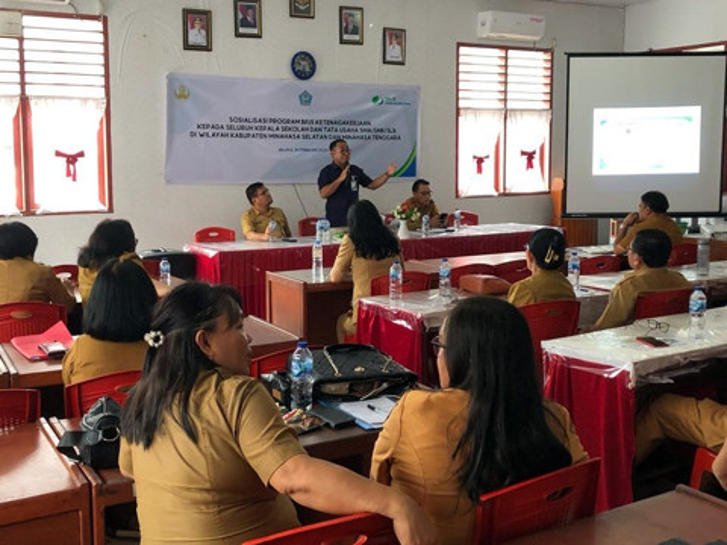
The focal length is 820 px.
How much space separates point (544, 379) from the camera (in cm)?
353

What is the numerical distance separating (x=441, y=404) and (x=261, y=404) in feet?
1.38

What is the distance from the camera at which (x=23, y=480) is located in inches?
83.2

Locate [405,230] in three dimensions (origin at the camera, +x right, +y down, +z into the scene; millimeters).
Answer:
(372, -372, 7373)

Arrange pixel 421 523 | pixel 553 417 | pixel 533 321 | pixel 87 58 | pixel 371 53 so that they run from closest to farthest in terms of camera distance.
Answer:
pixel 421 523
pixel 553 417
pixel 533 321
pixel 87 58
pixel 371 53

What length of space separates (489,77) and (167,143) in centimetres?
418

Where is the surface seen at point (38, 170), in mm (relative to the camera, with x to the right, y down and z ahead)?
(-3076, -968, 7756)

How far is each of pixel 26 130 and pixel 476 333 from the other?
22.3ft

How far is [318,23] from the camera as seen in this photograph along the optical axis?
8869 mm

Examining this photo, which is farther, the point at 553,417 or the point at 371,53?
the point at 371,53

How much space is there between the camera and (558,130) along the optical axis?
10695 mm

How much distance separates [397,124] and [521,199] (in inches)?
80.9

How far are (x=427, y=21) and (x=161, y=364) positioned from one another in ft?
27.4

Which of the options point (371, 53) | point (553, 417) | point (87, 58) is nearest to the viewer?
point (553, 417)

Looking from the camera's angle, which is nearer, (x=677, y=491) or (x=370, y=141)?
(x=677, y=491)

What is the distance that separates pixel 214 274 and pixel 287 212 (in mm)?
2616

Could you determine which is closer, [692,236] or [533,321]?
[533,321]

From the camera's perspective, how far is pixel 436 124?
982 centimetres

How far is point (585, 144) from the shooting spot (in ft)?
27.8

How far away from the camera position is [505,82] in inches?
404

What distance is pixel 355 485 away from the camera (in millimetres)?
1667

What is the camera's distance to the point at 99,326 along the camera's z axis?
9.41 feet

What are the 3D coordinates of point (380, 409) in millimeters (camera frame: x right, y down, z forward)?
(56, 442, 2655)
